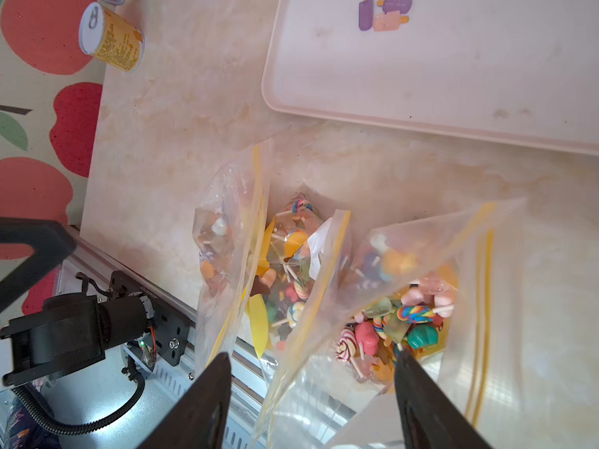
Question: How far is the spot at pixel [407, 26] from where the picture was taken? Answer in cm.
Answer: around 25.5 centimeters

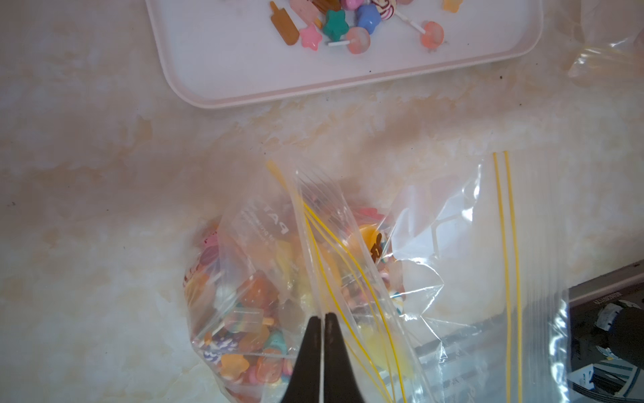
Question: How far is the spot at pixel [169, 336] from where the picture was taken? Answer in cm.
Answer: around 21.2 centimeters

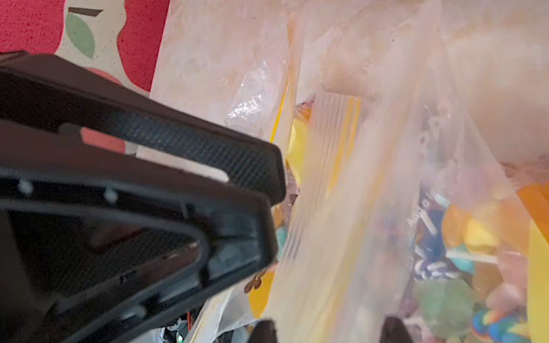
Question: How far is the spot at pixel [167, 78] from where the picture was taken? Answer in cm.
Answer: around 66.3 centimeters

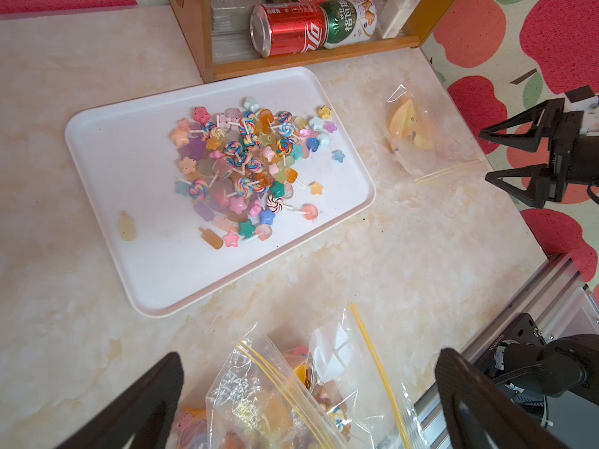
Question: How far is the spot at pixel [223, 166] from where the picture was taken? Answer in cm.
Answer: around 34.4 centimeters

